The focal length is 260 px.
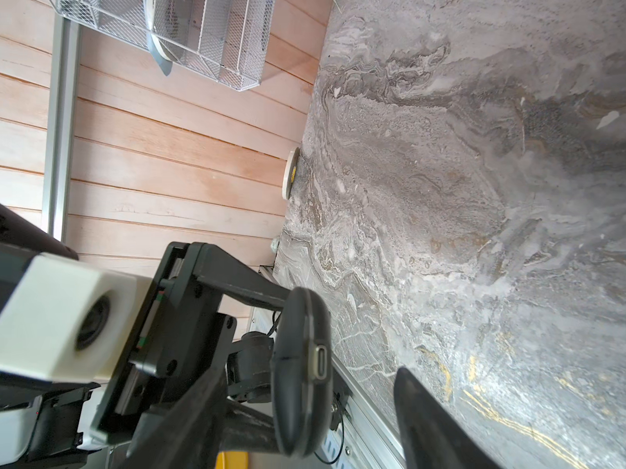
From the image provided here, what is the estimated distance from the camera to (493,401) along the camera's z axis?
0.234 m

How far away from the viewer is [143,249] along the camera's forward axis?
1.977 ft

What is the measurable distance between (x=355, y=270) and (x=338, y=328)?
9.4cm

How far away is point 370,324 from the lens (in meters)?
0.366

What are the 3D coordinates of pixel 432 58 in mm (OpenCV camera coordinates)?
(146, -202, 321)

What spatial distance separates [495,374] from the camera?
235 millimetres

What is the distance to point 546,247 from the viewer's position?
21.3 centimetres

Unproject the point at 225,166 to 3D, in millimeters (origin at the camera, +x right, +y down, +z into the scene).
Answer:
(-211, -153, 624)

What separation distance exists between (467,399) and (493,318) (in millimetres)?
77

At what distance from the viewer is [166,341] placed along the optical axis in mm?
128

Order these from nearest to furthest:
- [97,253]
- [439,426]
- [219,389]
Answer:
[439,426] → [219,389] → [97,253]

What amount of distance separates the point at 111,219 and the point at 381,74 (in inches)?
23.41

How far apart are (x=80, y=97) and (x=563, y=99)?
2.311ft

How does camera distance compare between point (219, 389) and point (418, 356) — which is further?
point (418, 356)

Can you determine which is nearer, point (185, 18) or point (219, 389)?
point (219, 389)

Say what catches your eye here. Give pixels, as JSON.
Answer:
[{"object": "USB port", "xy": [321, 360]}]

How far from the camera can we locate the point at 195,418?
7.2 centimetres

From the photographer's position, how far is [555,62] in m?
0.218
